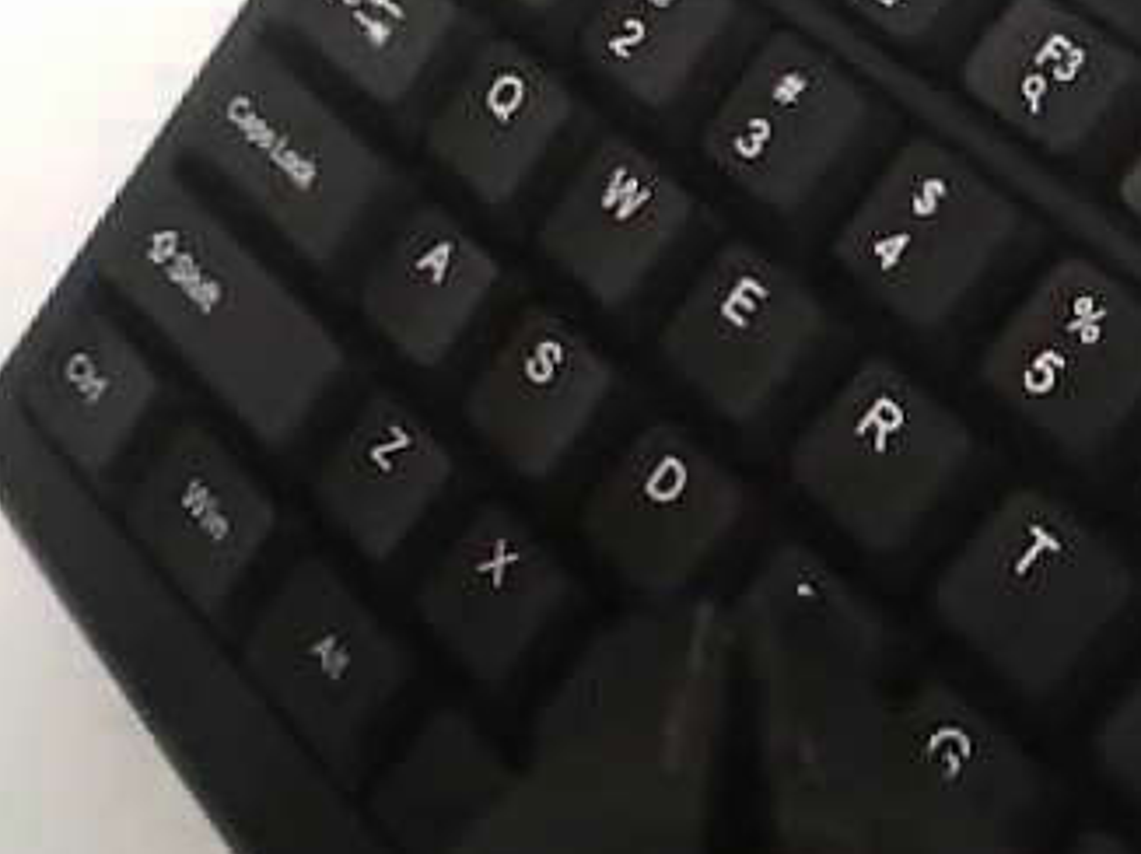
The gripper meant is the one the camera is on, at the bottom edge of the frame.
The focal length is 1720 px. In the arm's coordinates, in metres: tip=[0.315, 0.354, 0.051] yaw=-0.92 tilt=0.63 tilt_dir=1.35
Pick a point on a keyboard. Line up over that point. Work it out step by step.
Keyboard: pixel (726, 173)
Going straight down, the gripper lands at: (923, 741)
Error right in the picture ≈ -0.023 m
Error up in the picture ≈ 0.056 m
Picture right, in the arm's axes = (cos(yaw), sin(yaw)) = (cos(-0.92), sin(-0.92)) = (0.606, -0.796)
Picture up, in the arm's axes = (-sin(yaw), cos(yaw)) = (0.796, 0.606)
Move = error right * picture right + error up * picture up = -0.023 * (0.606, -0.796) + 0.056 * (0.796, 0.606) = (0.031, 0.052) m
Goal = tip + move = (0.315, 0.354) + (0.031, 0.052) = (0.346, 0.406) m
Distance to move = sqrt(0.031^2 + 0.052^2) = 0.061 m
Lined up already (within 0.02 m)? 0.061 >= 0.02, so no
